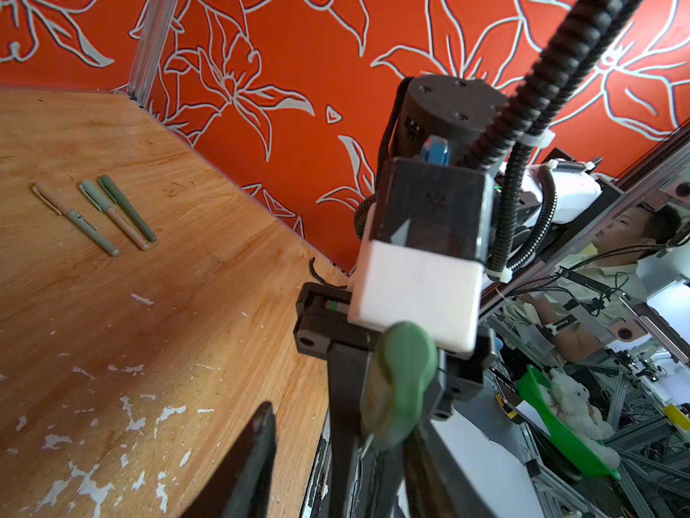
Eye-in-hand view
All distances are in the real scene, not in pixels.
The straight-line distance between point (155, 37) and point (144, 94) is 0.130 meters.
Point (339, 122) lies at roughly 0.669 meters from the camera.
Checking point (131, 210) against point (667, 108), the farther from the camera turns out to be point (667, 108).
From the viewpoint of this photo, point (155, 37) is 0.641 meters away.
